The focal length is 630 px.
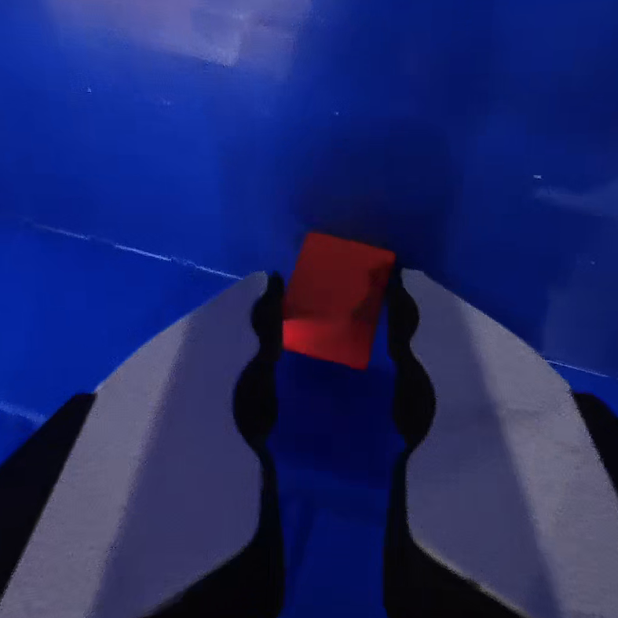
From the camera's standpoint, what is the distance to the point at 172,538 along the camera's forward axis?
0.07 metres

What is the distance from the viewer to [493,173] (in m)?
0.11

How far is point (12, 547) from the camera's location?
71 millimetres

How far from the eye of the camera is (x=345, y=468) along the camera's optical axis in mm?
145

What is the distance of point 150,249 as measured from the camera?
0.17m

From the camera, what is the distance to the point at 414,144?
0.373 feet

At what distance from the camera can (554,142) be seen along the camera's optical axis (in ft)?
0.34

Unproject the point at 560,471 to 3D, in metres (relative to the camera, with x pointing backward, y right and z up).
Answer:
(-0.078, 0.032, -0.021)

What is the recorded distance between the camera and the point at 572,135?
0.10 meters

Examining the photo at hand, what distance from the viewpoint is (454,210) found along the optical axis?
124 millimetres

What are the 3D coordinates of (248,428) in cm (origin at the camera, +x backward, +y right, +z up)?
(-9.8, -0.9, -1.9)
